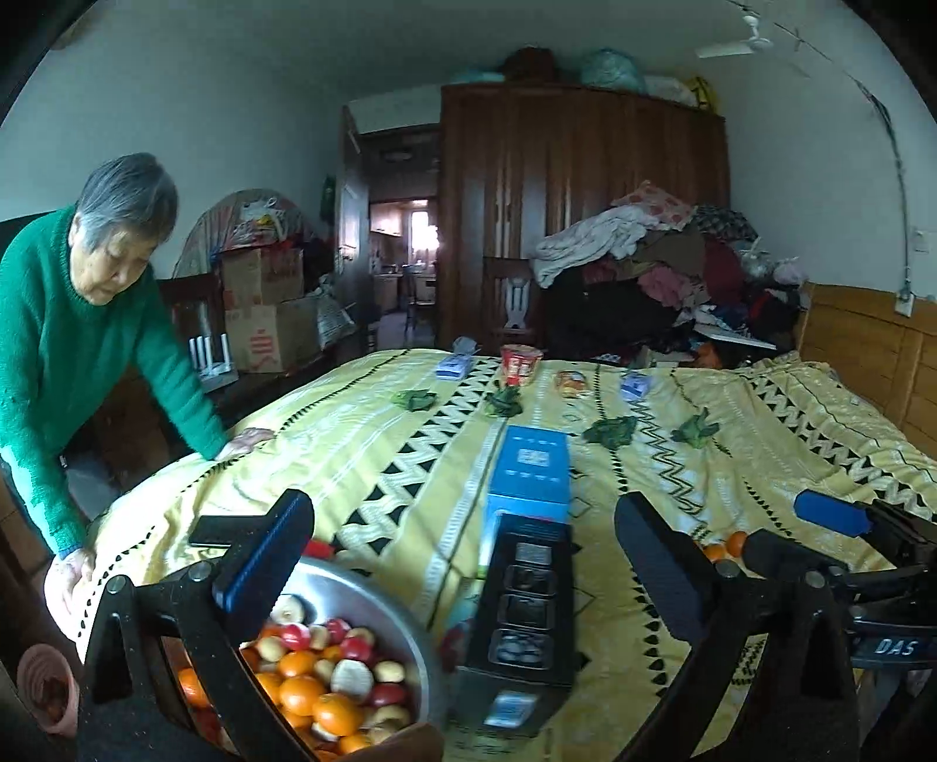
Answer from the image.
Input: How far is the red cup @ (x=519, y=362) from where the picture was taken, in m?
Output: 1.111 m
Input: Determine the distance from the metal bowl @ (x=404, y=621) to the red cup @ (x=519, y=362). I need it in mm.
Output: 919 mm
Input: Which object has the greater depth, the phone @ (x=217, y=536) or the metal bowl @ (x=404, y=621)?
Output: The phone
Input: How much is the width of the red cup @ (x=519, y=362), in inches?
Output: 4.4 in
